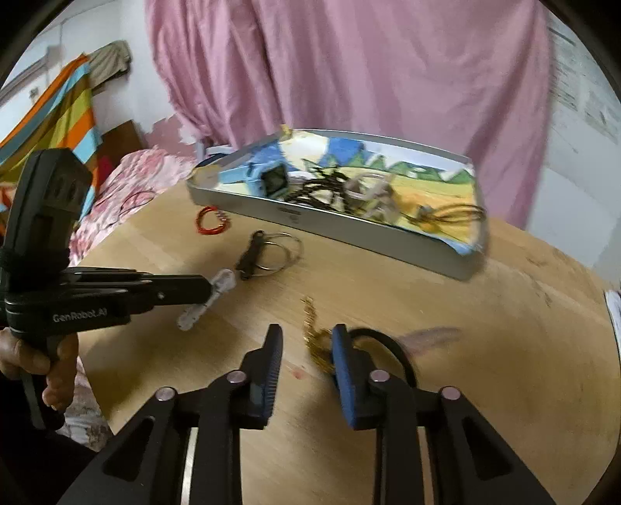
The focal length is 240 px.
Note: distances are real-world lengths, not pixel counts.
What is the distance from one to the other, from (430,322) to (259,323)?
121 millimetres

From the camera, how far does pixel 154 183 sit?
1235 mm

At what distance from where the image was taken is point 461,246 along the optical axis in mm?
136

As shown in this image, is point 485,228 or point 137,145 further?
point 137,145

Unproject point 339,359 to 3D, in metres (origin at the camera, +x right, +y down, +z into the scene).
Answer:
(0.014, 0.037, 0.095)

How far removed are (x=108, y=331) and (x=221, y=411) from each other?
0.20 m

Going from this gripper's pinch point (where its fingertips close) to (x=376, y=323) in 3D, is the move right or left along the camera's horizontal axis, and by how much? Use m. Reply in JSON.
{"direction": "right", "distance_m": 0.046}

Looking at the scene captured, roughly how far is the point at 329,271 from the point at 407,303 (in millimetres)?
67

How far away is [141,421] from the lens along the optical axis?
0.05 m

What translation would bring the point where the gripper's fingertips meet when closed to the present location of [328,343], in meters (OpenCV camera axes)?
(0.013, 0.010, 0.020)

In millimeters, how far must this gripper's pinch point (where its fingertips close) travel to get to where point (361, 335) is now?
40

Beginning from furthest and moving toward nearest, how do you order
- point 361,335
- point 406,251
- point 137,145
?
point 137,145 → point 406,251 → point 361,335

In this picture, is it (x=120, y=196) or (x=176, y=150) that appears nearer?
(x=120, y=196)

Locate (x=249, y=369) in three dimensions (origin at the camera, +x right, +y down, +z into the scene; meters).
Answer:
(-0.021, 0.037, 0.082)

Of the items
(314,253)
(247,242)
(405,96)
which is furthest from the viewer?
(405,96)

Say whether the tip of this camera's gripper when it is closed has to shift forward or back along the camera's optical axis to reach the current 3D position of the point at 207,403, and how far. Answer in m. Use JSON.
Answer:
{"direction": "back", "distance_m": 0.068}

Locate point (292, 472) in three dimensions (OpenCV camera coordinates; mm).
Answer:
(-8, 109, 94)

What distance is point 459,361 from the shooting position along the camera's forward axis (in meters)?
0.12

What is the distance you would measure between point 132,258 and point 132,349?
13.9 centimetres

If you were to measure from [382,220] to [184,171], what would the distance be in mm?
1405

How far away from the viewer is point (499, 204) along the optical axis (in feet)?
1.87

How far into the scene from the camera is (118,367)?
5.54 inches

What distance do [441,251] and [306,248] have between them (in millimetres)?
115

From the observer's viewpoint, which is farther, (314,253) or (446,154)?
(446,154)

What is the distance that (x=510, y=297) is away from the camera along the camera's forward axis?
0.15 metres

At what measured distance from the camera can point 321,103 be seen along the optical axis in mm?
711

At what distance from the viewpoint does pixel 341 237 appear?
20.7cm
